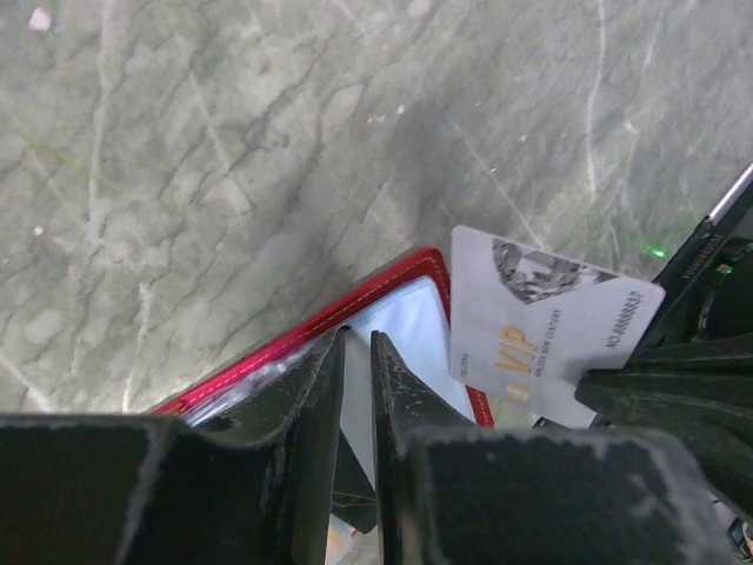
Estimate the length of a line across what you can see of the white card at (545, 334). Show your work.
True span ≈ 5.5 cm
Opposite edges: (451, 306), (627, 359)
Span in pixels = √((627 - 451)² + (359 - 306)²) = 184 px
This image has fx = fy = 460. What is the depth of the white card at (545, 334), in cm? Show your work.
Distance from the camera = focal length × true span / span in pixels = 460 × 5.5 / 184 = 13.8 cm
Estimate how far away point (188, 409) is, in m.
0.146
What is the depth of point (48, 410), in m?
0.128
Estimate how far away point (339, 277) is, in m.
0.158
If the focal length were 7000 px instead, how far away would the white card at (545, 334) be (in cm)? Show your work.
Distance from the camera = focal length × true span / span in pixels = 7000 × 5.5 / 184 = 209.2 cm
